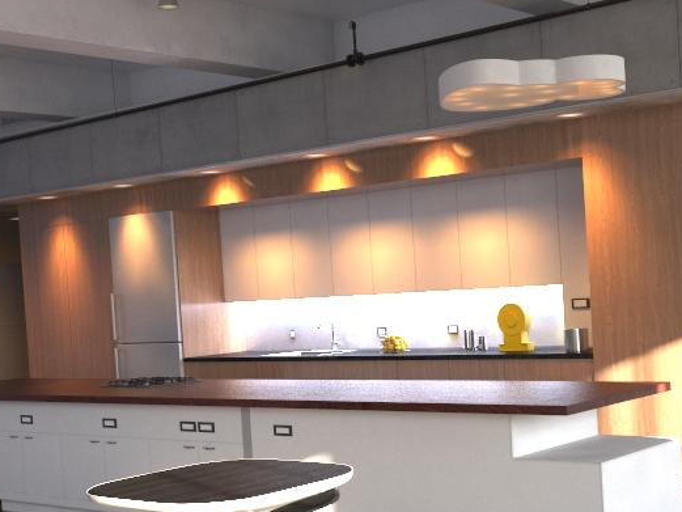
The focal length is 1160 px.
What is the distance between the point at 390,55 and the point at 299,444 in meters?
3.12

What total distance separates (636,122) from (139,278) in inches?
215

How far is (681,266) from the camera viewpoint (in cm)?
761

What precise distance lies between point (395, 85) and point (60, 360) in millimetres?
5589

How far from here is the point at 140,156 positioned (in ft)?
35.1

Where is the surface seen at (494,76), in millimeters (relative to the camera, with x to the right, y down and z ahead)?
(816, -954, 6186)

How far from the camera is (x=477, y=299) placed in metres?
9.75

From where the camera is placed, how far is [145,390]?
847 centimetres

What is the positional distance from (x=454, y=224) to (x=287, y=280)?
2034mm

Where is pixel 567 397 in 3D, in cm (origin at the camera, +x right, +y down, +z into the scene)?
(120, 75, 606)

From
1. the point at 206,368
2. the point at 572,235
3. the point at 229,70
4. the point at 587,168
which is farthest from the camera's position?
the point at 206,368

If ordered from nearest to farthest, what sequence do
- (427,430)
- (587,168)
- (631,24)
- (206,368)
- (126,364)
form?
(427,430), (631,24), (587,168), (206,368), (126,364)

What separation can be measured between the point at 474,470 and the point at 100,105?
23.7ft

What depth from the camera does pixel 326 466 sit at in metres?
4.37

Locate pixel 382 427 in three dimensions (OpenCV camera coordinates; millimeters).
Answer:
(242, 990, 6660)

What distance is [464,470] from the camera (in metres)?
6.27

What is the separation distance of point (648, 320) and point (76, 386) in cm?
451

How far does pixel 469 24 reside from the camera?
31.1 ft

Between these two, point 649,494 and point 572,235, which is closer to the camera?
point 649,494

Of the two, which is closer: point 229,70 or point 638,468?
point 638,468

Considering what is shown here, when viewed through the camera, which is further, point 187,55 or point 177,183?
point 177,183

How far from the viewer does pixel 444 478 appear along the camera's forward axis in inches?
250

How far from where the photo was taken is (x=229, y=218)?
37.6 feet
